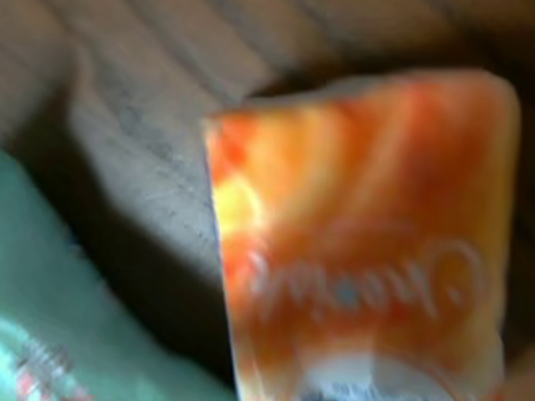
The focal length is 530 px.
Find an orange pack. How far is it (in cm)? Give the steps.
Pixel: (361, 168)
Edges: (223, 265), (505, 265)
Span in the image = 505 − 223 = 282 px
Real span ≈ 4.9 cm
Distance from the camera = focal length × real span ÷ span in the image = 530 × 4.9 ÷ 282 = 9.2 cm
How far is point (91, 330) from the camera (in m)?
0.118
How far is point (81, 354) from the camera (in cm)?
11.2
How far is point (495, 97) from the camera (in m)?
0.078
